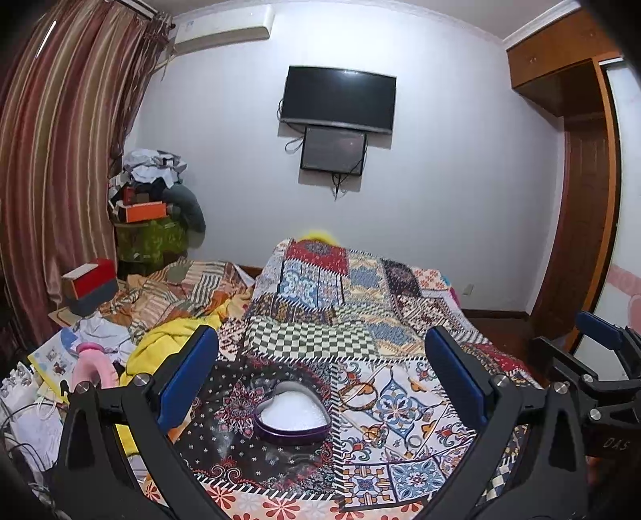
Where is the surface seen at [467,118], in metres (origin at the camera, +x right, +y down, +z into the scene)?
(1.092, -1.044, 1.387)

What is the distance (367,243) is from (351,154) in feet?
2.062

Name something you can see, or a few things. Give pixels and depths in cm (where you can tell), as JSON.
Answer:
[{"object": "wooden wardrobe", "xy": [581, 220]}, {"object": "purple heart-shaped tin", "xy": [292, 418], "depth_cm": 27.9}, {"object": "red-and-grey box", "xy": [89, 286]}, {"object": "patchwork bedspread", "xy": [320, 340], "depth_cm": 46.6}, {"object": "thin gold bangle", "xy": [352, 406]}, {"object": "small ring", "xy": [414, 442]}]

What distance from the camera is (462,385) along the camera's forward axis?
0.071 meters

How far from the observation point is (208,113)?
1.480 m

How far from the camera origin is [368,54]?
1.301m

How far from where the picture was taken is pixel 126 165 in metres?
1.254

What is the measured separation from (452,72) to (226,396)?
221.5cm

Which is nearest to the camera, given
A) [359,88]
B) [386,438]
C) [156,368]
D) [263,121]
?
[386,438]

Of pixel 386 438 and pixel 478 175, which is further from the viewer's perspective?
pixel 478 175

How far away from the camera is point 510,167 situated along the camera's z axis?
57.48 inches

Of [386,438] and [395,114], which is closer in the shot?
[386,438]

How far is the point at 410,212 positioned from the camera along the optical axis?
1632 mm

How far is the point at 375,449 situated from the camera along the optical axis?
256mm

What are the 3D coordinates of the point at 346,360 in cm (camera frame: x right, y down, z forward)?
(4.5, 18.3, 41.2)

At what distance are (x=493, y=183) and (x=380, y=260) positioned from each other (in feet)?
4.379

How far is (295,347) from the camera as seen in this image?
1.476ft

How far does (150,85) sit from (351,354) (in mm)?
2538
